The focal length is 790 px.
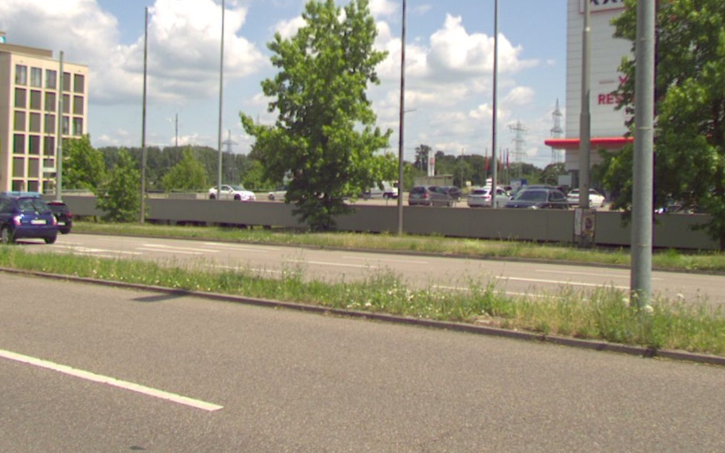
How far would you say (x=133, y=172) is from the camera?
4430 cm

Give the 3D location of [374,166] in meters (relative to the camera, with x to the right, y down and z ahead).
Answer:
(0.42, -2.44, 33.21)

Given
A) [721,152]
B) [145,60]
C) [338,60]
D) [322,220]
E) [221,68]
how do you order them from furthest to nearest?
[221,68], [145,60], [322,220], [338,60], [721,152]

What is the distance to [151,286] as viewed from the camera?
37.1 feet

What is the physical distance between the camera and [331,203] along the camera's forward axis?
3435 cm

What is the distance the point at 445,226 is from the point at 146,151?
53.2 feet

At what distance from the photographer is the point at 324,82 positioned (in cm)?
3236

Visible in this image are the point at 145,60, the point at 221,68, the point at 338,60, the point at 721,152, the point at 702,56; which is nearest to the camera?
the point at 721,152

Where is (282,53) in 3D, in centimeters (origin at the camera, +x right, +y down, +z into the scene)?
(-337, -704, 3279)

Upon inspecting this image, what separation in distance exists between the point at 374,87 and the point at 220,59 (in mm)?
14139

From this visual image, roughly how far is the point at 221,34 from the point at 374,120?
16.2 metres

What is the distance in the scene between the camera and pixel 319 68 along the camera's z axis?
32.0 meters

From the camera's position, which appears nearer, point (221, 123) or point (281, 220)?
point (281, 220)

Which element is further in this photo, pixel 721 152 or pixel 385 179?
pixel 385 179

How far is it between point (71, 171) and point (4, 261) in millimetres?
62128

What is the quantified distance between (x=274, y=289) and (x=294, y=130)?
2393cm

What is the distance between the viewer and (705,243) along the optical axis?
100 ft

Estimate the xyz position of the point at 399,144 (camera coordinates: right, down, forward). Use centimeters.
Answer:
(141, -314, 3113)

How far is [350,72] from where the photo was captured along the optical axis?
34.7m

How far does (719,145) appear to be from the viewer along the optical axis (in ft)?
82.7

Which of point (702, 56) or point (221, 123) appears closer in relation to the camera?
point (702, 56)

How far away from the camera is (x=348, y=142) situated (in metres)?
32.0

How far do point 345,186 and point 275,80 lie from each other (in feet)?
18.5
